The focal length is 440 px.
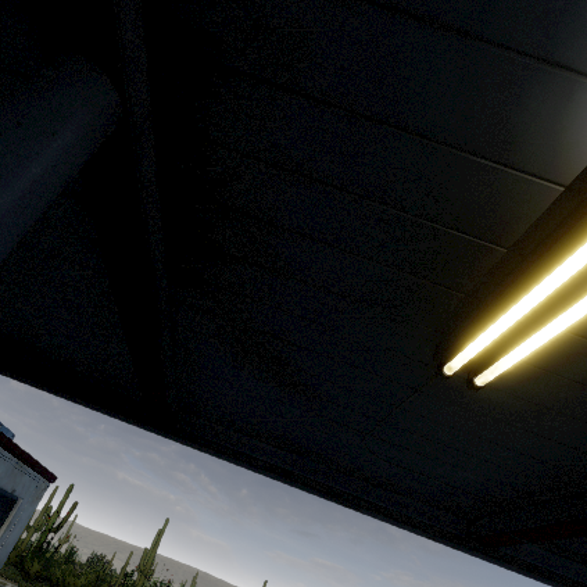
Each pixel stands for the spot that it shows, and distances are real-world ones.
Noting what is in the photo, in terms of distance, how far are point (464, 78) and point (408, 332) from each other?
4.49 feet

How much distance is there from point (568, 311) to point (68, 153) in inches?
76.2

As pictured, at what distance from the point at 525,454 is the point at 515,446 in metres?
0.14

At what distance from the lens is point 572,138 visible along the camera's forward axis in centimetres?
156

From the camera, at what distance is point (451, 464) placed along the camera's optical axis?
12.2 feet

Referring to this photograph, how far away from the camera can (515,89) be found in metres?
1.50

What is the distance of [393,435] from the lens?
3.64 meters

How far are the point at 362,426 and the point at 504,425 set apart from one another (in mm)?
1108

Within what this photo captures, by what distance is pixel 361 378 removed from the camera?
3.09 m

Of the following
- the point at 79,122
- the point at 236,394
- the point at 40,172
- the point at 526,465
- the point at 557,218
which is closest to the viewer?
the point at 40,172

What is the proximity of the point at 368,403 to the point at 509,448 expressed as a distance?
1.06m

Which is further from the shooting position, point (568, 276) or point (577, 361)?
point (577, 361)

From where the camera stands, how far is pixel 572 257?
1.66 metres

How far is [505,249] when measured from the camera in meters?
1.95

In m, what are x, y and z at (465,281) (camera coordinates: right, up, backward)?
(0.79, 0.04, -2.14)

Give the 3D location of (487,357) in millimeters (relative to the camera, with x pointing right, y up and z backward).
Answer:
(992, -350, -2322)

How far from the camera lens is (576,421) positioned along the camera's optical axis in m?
2.72

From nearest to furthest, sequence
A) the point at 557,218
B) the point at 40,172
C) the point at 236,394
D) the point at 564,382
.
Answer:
the point at 40,172 → the point at 557,218 → the point at 564,382 → the point at 236,394

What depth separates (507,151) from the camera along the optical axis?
5.42 feet

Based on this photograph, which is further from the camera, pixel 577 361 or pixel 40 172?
pixel 577 361

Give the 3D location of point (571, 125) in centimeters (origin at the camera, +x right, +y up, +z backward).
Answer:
(87, 51, -153)

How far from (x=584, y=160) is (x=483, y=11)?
594mm

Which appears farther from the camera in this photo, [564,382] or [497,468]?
[497,468]
